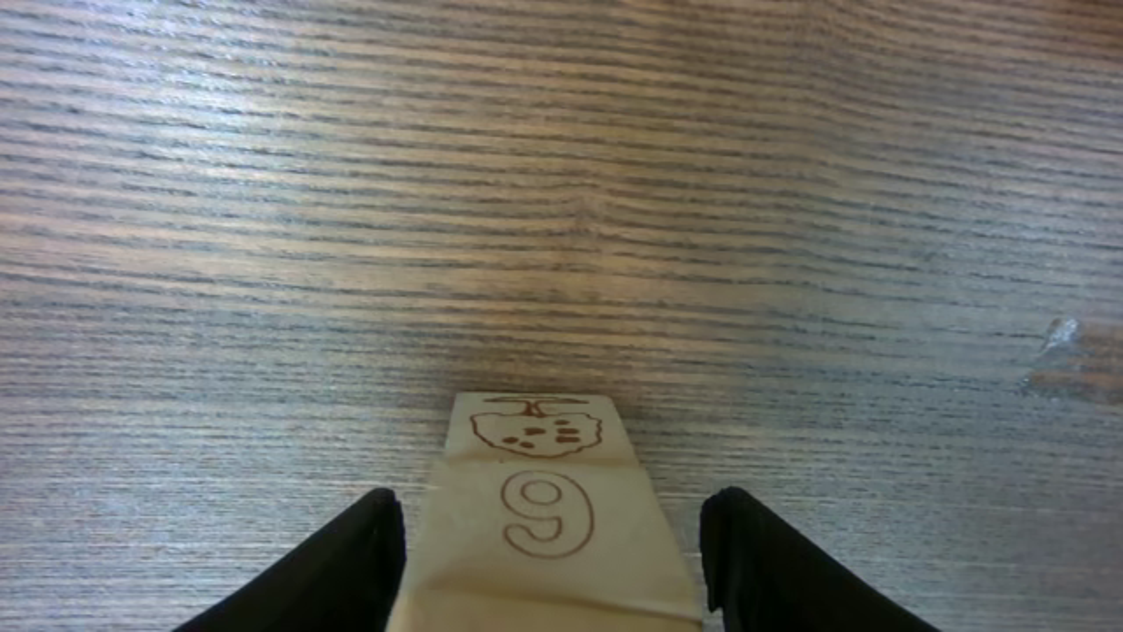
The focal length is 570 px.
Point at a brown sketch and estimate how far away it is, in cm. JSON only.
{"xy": [544, 497], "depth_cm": 7.9}
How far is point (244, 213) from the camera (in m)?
0.101
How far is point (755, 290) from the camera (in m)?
0.113
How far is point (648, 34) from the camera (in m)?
0.100
